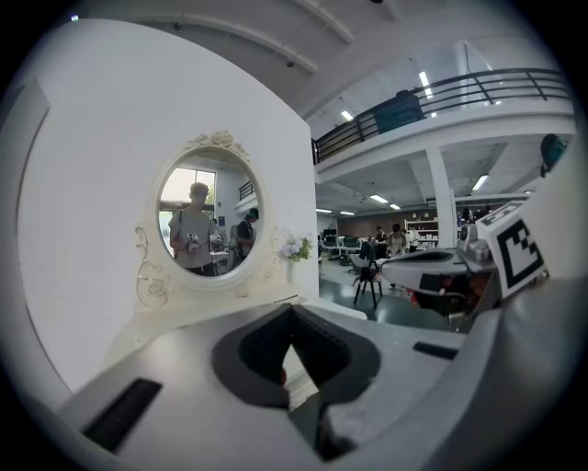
depth of pixel (x=268, y=147)
Tell me briefly. Answer: 0.71 metres or so.
Which one is more distant from the lens: pixel (x=385, y=312) or pixel (x=353, y=326)? Tell me briefly. Answer: Pixel (x=385, y=312) is further.
Does the gap between the lens and pixel (x=252, y=273) exceed 0.42 metres? (Y/N) Answer: Y
the camera and pixel (x=329, y=297) more than 1.3 metres apart? (Y/N) Answer: Y
